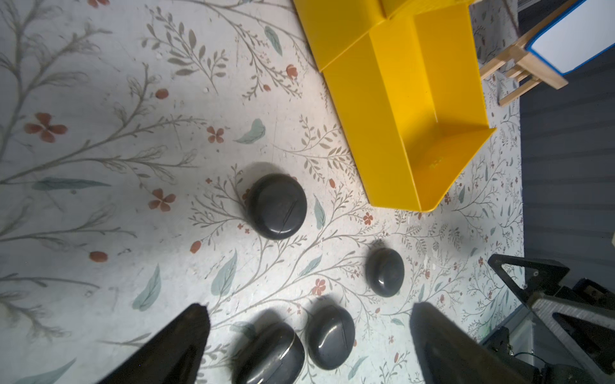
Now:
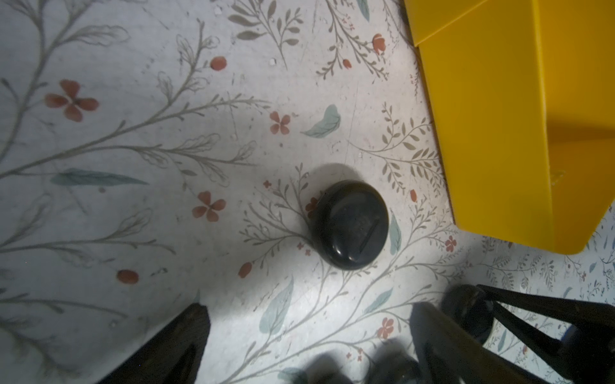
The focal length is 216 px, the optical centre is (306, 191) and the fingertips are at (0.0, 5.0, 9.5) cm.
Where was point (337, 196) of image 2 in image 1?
[263, 185]
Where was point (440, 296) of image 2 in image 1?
[363, 260]
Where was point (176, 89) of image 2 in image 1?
[129, 115]
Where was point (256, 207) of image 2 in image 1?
[201, 199]
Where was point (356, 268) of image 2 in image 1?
[285, 239]
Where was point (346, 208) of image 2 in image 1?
[270, 193]
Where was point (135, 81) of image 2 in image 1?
[95, 110]
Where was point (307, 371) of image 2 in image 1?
[255, 323]
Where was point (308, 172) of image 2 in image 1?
[242, 170]
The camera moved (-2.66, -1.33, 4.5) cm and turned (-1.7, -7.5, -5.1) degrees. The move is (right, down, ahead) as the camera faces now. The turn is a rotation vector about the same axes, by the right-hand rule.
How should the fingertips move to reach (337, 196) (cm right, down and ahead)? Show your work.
In image 1: (263, 185)
Lens distortion: small
With the camera's turn undone = (263, 185) rotated by (1.7, 7.5, 5.1) degrees = (293, 176)
Parallax in x = 293 - 337 = -44 px
Pixels from centre = 293 - 306 = -13 px
Depth = (focal length × move right - pixels from centre × move ahead) / parallax = (216 × (-2.66) - (-13) × 4.5) / (-44) = (-574.56 - (-58.5)) / (-44) = -516.06 / (-44) = 11.7 cm
Right of the camera = (x - centre x) × depth / focal length = (337 - 306) × 11.7 / 216 = 1.7 cm
Down from the camera = (y - centre y) × depth / focal length = (196 - 191) × 11.7 / 216 = 0.3 cm
Offset = (right, down, depth) - fingertips = (1.7, 0.3, 11.7) - (0.0, 5.0, 9.5) = (1.7, -4.7, 2.2) cm
Would closing now pinch that exact spot? no
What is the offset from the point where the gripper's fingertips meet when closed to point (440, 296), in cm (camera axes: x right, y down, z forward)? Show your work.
In image 1: (363, 260)
Lens distortion: small
With the camera's turn undone = (363, 260) rotated by (1.7, 7.5, 5.1) degrees = (387, 262)
Parallax in x = 387 - 440 = -53 px
Pixels from centre = 387 - 306 = 81 px
Depth = (focal length × move right - pixels from centre × move ahead) / parallax = (216 × (-2.66) - 81 × 4.5) / (-53) = (-574.56 - 364.5) / (-53) = -939.06 / (-53) = 17.7 cm
Right of the camera ≈ 11.0 cm
Down from the camera ≈ 8.1 cm
Offset = (right, down, depth) - fingertips = (11.0, 8.1, 17.7) - (0.0, 5.0, 9.5) = (11.0, 3.1, 8.2) cm
Would closing now pinch that exact spot? no
